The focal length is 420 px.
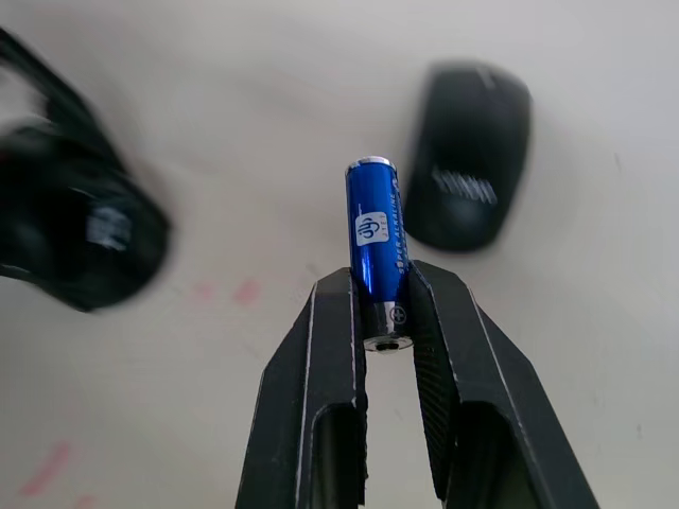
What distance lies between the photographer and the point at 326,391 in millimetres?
60

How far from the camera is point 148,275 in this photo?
185 mm

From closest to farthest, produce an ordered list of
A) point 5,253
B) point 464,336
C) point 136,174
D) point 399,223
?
1. point 464,336
2. point 399,223
3. point 5,253
4. point 136,174

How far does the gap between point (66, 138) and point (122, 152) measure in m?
0.029

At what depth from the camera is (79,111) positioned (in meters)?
0.191

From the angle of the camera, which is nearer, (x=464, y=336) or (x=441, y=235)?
(x=464, y=336)

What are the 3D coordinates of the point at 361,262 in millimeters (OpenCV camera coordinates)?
(4, 3, 95)

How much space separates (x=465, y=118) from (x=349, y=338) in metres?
0.163

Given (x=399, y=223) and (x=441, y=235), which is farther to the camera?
(x=441, y=235)

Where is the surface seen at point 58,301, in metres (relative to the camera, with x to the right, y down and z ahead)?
(-0.128, 0.024, 0.185)

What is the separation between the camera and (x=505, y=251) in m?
0.190

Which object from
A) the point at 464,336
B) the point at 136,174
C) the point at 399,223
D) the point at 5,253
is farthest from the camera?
the point at 136,174

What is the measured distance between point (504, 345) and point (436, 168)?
5.34 inches

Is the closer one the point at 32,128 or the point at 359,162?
the point at 359,162

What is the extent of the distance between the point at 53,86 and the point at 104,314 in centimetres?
11.0

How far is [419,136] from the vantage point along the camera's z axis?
20.1 centimetres

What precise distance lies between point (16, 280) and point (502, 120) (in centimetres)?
24.0

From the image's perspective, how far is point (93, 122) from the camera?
19.5cm

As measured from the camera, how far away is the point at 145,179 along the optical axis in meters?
0.205

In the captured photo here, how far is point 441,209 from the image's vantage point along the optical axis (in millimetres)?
187

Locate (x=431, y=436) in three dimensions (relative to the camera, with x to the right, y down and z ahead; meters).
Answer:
(0.015, 0.032, 0.069)

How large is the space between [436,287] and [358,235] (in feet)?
0.084

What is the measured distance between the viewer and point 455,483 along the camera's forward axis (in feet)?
0.213
